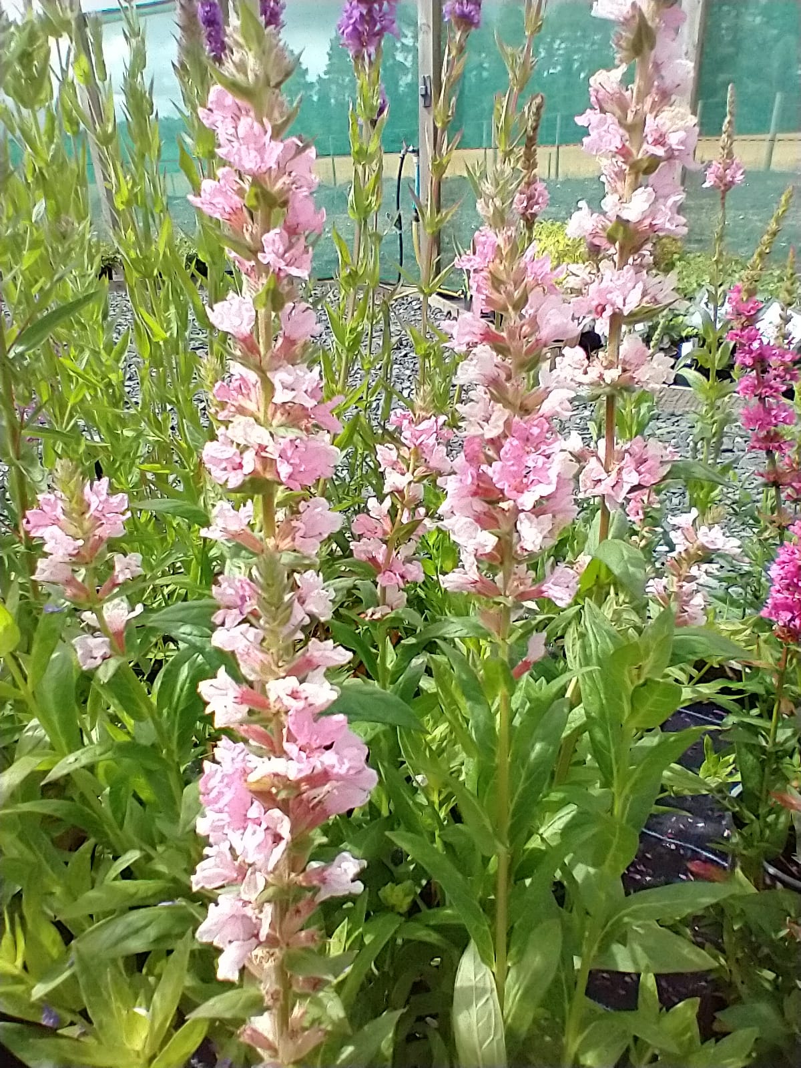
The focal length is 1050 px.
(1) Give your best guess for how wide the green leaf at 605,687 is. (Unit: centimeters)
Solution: 2.0 cm
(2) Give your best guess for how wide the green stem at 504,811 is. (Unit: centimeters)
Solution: 0.5 cm
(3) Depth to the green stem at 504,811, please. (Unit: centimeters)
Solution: 42.2 cm
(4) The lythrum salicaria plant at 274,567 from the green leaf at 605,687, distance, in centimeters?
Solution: 16.5 cm
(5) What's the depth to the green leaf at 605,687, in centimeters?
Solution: 41.5 cm
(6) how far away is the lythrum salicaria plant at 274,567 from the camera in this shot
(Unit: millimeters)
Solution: 312 mm
